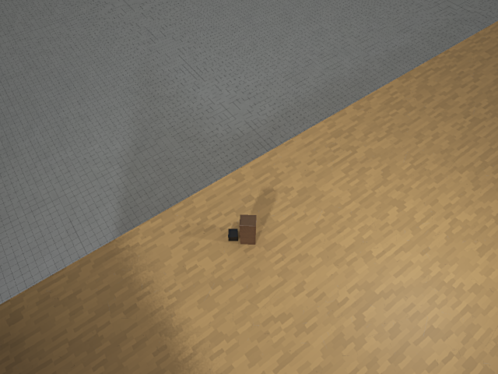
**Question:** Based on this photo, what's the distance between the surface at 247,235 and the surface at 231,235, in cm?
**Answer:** 4.3

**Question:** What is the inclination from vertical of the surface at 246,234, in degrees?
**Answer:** 0

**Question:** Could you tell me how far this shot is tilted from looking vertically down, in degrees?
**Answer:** 35

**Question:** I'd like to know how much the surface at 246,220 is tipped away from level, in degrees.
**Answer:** 0

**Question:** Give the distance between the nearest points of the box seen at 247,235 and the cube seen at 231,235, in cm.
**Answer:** 0.6

